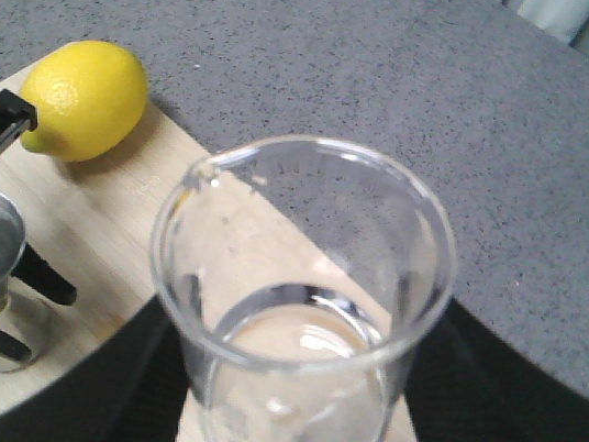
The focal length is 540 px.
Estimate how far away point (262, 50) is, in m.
0.444
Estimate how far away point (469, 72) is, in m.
0.463
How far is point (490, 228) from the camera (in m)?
0.384
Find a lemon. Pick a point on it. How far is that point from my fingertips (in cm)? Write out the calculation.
Where the fingertips would meet: pixel (307, 312), depth ≈ 11.7 cm
Lemon: pixel (86, 89), depth ≈ 30.1 cm
Ahead = object depth − fingertip depth = 30.1 − 11.7 = 18.4 cm
Right of the fingertips ≈ -12.2 cm
Down from the fingertips ≈ -7.5 cm
Straight-line distance = √(ahead² + right² + down²) = √(18.4² + (-12.2)² + (-7.5)²) = 23.3 cm
